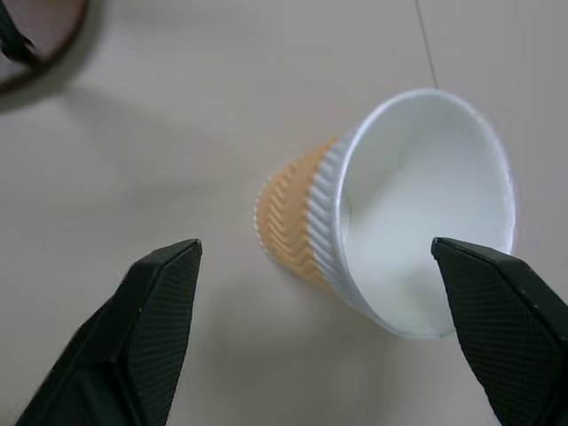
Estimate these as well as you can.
| distance camera to the surface at column 24, row 92 | 13.5 cm |
| estimated depth of the surface at column 429, row 65 | 23.9 cm |
| proximity winner the surface at column 256, row 232 vs the surface at column 402, row 16 | The surface at column 256, row 232 |
| estimated 3D distance, the surface at column 402, row 16 to the surface at column 352, row 136 | 17.3 cm |
| camera range to the surface at column 352, row 136 | 10.6 cm |
| the surface at column 24, row 92 to the surface at column 303, row 122 dist | 12.6 cm |
| the surface at column 303, row 122 depth estimate | 19.3 cm |
